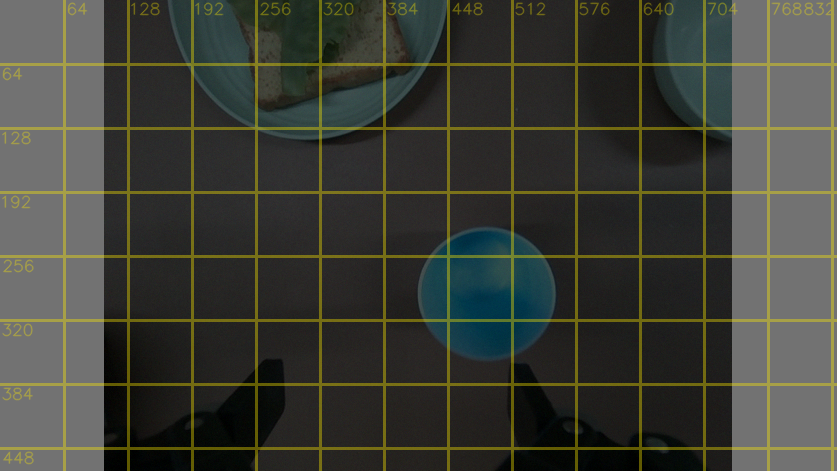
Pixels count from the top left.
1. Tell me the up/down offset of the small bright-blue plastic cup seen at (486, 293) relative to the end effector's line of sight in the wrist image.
up: 0.9 centimeters
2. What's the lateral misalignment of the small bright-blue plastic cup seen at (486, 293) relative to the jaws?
right: 6.1 centimeters
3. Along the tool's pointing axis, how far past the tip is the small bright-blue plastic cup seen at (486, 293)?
13.3 centimeters
